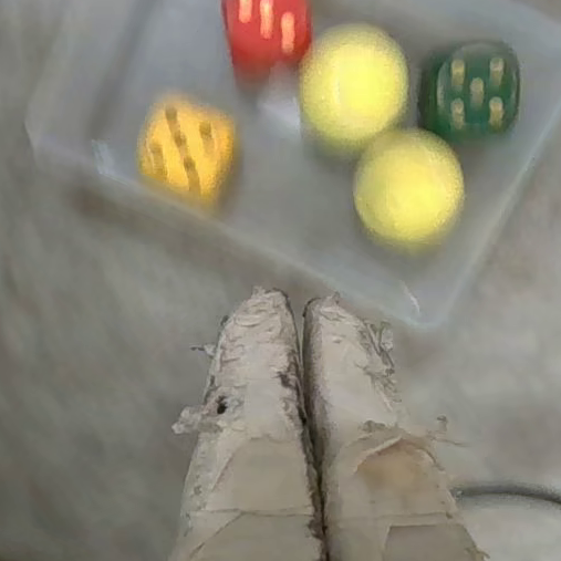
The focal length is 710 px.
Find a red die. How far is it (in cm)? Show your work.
Location: (284, 18)
Edge pixels: (224, 26), (309, 15)
Apparent span = sqrt((309 - 224)**2 + (26 - 15)**2) = 86 px
Actual span ~ 4.8 cm
Distance from the camera = focal length * actual span / apparent span = 710 * 4.8 / 86 = 39.6 cm
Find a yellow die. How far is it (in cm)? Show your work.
Location: (186, 153)
Edge pixels: (144, 130), (233, 168)
Apparent span = sqrt((233 - 144)**2 + (168 - 130)**2) = 97 px
Actual span ~ 5.7 cm
Distance from the camera = focal length * actual span / apparent span = 710 * 5.7 / 97 = 41.7 cm
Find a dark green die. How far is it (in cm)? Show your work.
Location: (471, 70)
Edge pixels: (419, 91), (519, 91)
Apparent span = 519 - 419 = 100 px
Actual span ~ 5.5 cm
Distance from the camera = focal length * actual span / apparent span = 710 * 5.5 / 100 = 39.0 cm
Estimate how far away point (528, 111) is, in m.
0.411
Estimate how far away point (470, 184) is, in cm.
43.9
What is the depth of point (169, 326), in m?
0.497
